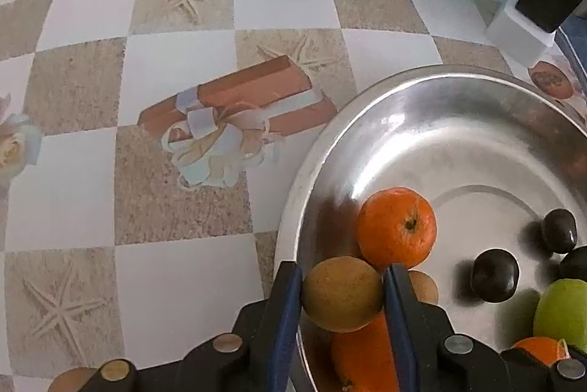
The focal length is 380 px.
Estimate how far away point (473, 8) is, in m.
0.278
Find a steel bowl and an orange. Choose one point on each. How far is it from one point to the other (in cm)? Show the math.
Steel bowl: at (479, 142), depth ≈ 21.2 cm
Orange: at (394, 224), depth ≈ 15.2 cm
Offset in the image plane ≈ 7.2 cm
Depth offset = 21.2 - 15.2 = 6.0 cm
Straight-line distance = √(offset in the image plane² + depth offset²) = √(7.2² + 6.0²) = 9.4 cm
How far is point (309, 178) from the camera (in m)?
0.147
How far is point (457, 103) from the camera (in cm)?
20.0
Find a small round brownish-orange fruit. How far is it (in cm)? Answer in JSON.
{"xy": [343, 288], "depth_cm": 11.1}
